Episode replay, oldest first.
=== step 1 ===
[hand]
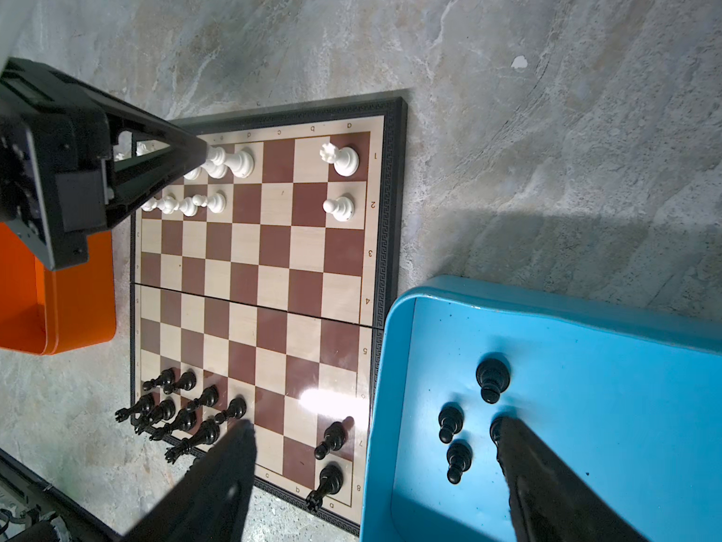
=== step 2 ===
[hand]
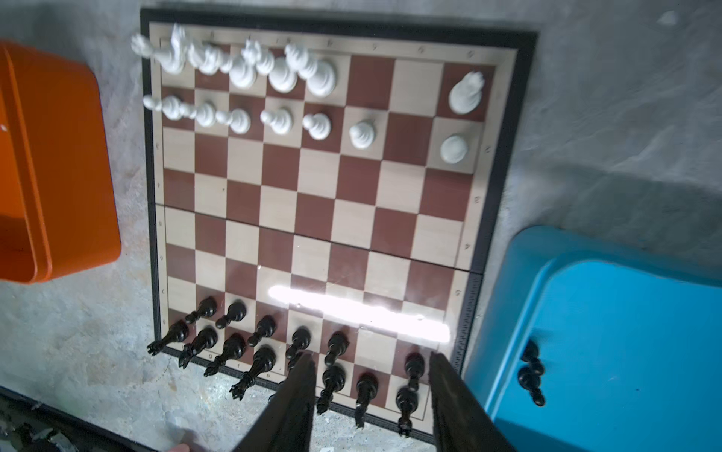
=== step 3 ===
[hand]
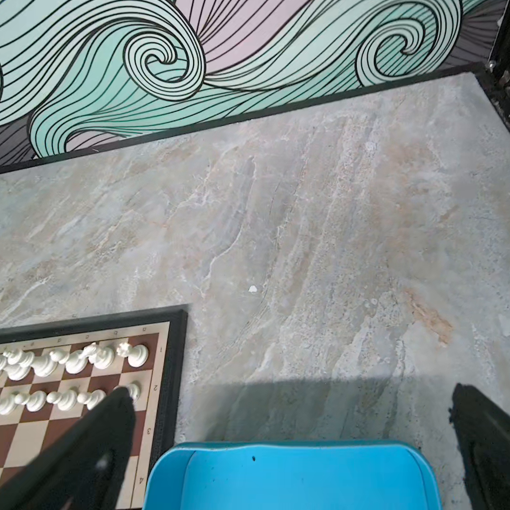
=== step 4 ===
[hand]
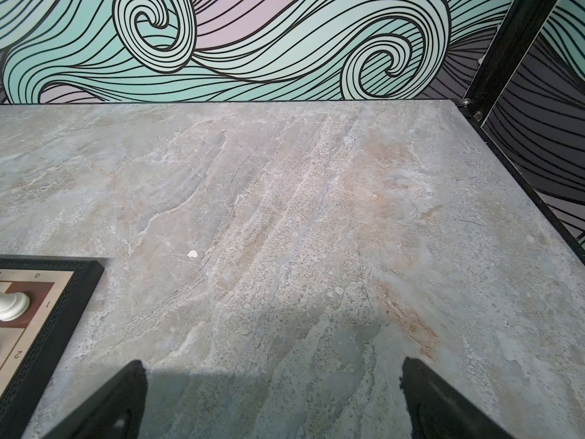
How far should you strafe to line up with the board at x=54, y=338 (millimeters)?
140 to the left
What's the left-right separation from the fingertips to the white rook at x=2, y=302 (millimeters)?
173 to the left
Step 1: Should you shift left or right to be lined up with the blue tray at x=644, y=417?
right
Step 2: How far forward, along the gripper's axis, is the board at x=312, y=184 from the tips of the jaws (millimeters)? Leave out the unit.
123
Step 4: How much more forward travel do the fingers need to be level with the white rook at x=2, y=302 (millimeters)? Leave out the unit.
69
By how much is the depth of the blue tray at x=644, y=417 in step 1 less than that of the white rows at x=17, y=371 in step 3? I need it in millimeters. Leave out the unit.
142
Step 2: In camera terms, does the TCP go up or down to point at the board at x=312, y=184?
up
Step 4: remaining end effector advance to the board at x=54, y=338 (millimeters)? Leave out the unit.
59
